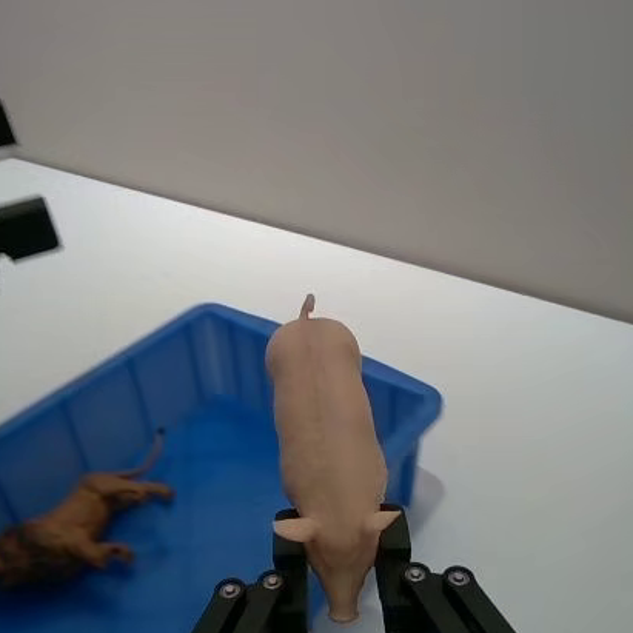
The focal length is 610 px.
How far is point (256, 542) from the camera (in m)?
0.330
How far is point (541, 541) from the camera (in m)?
0.329
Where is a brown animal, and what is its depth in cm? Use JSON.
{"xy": [50, 547], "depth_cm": 29.4}
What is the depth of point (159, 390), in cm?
38.0
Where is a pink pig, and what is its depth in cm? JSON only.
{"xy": [333, 465], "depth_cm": 16.4}
